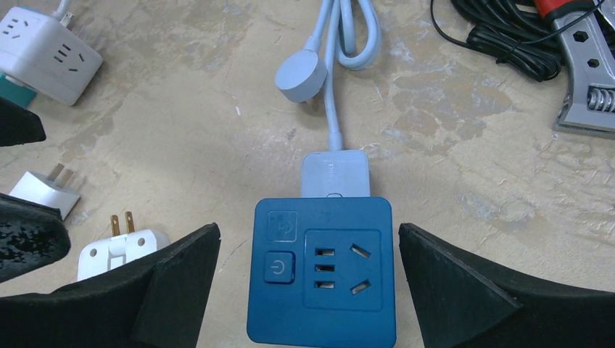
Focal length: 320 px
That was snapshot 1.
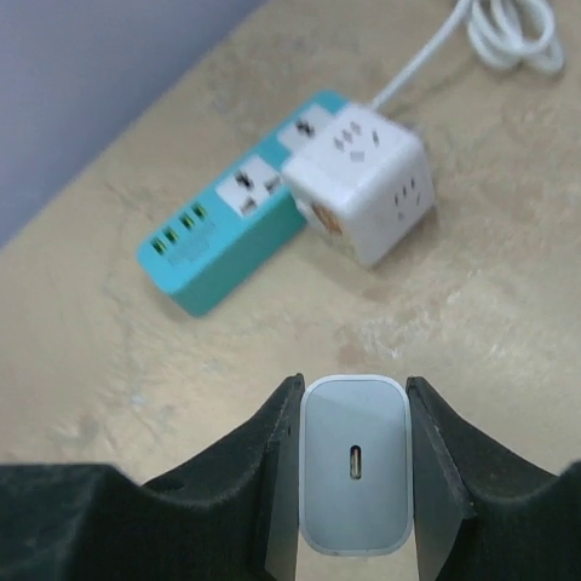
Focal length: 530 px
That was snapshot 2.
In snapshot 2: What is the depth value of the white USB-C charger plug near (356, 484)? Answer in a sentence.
The white USB-C charger plug near (356, 484) sits 0.123 m from the camera.
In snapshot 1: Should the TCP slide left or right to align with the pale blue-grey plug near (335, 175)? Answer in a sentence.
To line up with the pale blue-grey plug near (335, 175), the gripper must shift right.
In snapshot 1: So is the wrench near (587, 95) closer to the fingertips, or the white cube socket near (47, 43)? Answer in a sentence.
Between the wrench near (587, 95) and the white cube socket near (47, 43), the end effector is closest to the wrench.
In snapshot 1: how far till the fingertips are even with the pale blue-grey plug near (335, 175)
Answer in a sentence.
For the fingertips to be even with the pale blue-grey plug near (335, 175), the arm must advance 0.055 m.
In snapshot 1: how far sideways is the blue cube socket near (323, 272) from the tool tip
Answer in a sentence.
The off-center distance of the blue cube socket near (323, 272) from the gripper centerline is 0.006 m right.
